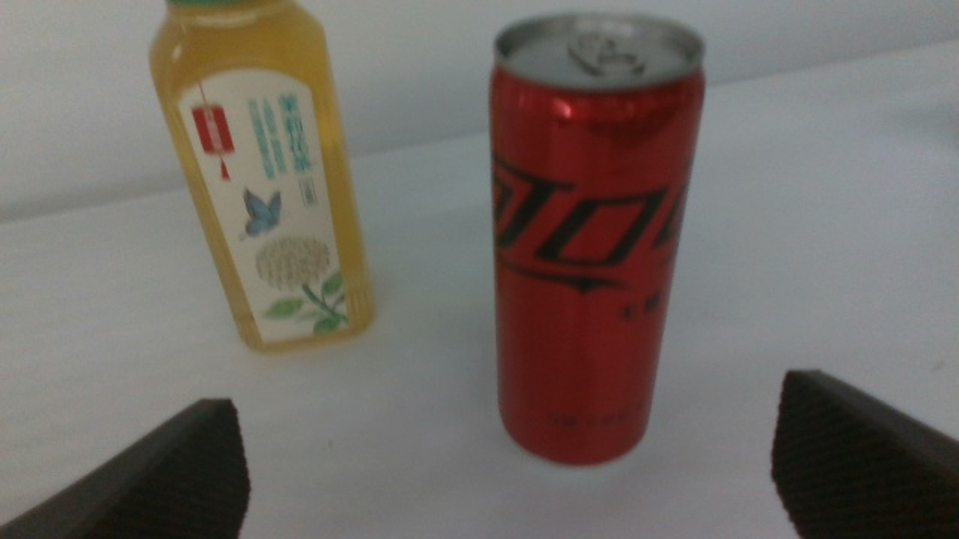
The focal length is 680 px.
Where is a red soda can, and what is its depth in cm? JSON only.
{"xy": [597, 87], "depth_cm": 16.0}
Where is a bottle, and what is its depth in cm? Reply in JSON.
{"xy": [237, 51], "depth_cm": 22.3}
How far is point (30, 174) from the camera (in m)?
0.44
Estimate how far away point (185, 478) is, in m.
0.10
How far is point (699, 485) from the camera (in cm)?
23.6
